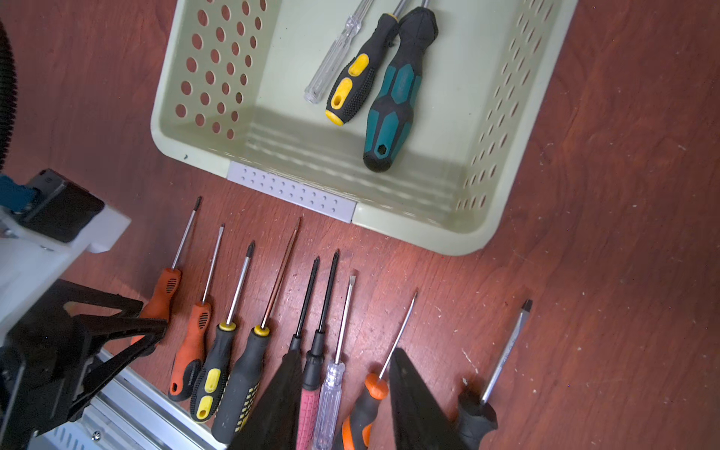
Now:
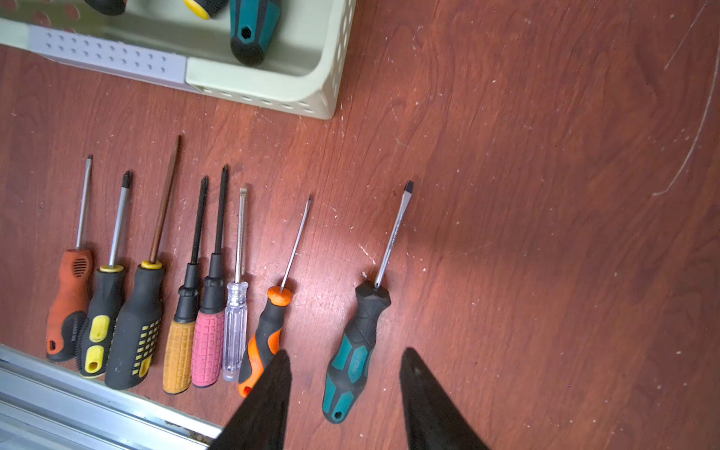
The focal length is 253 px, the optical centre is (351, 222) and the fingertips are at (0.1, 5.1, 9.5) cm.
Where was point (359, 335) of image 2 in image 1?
out of view
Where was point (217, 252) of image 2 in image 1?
[321, 330]
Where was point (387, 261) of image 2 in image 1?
[496, 378]
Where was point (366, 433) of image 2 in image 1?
out of view
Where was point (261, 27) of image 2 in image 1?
[395, 144]
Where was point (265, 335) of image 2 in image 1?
[360, 425]
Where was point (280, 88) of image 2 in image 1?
[435, 237]
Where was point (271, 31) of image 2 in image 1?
[401, 144]
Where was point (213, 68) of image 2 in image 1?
[375, 213]
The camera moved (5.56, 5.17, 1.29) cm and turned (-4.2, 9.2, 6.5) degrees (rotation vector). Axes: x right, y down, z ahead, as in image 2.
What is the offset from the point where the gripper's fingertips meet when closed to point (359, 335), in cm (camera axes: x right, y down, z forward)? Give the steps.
Same point in image 1: out of view, so can't triangulate
Depth by eye ≈ 18.2 cm
Right of the camera ≈ 0.6 cm
Down from the camera ≈ 7.6 cm
Offset = (right, down, depth) - fingertips = (0.6, 7.6, 18.2) - (0.1, 5.1, 9.5) = (0.5, 2.5, 8.7) cm
Between the fingers? no
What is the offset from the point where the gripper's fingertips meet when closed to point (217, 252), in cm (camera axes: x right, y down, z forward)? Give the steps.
Same point in image 1: (321, 330)
Lens distortion: small
Without the rotation = (321, 330) rotated by (4.2, -9.2, -6.5) degrees = (292, 316)
Shift in x = 292 - 217 = 75 px
Pixels from centre = 292 - 351 = -59 px
Depth = (focal length · move right - pixels from centre · move ahead) / shift = (253 · 5.56 - (-59) · 1.29) / 75 = (1406.68 - (-76.11)) / 75 = 1482.79 / 75 = 19.8 cm
Right of the camera ≈ -10.4 cm
Down from the camera ≈ 2.2 cm
Offset = (right, down, depth) - fingertips = (-10.4, 2.2, 19.8) - (0.1, 5.1, 9.5) = (-10.5, -2.9, 10.3) cm
Between the fingers? no
